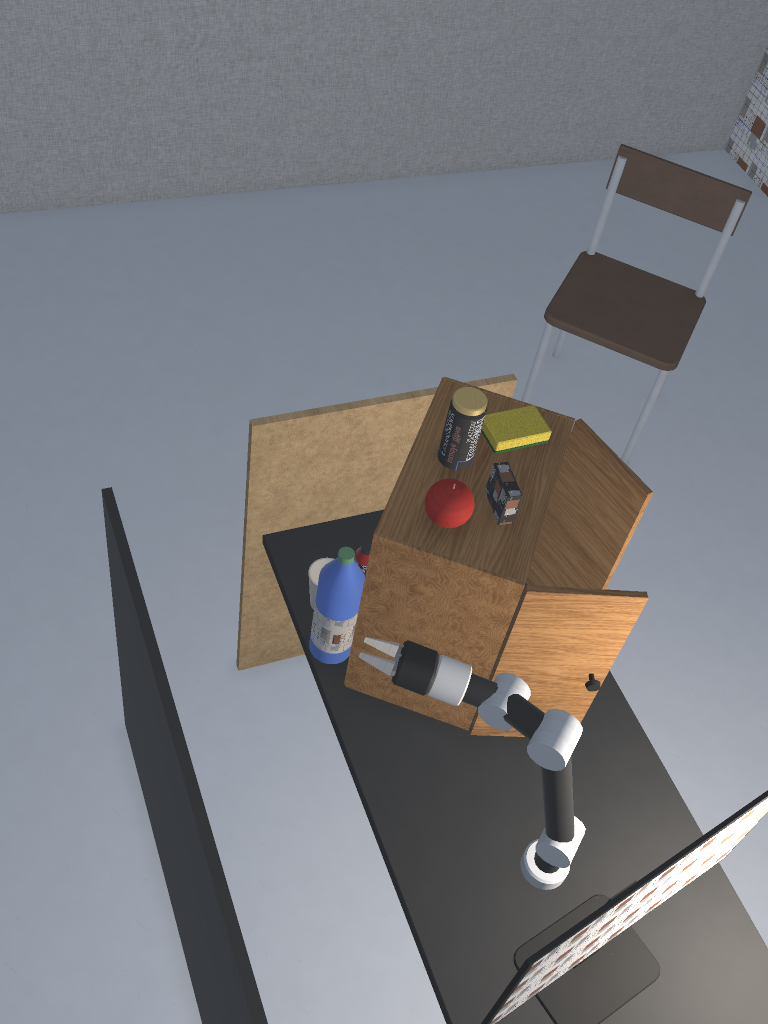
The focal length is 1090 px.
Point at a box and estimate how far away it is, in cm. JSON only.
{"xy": [503, 493], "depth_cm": 181.5}
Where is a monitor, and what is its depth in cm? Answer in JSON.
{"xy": [623, 955], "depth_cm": 189.5}
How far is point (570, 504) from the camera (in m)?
2.157
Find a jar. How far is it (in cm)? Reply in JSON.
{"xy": [462, 428], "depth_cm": 183.8}
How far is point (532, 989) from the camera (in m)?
1.626
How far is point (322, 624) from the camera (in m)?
2.112
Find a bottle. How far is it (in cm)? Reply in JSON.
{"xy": [336, 608], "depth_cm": 205.6}
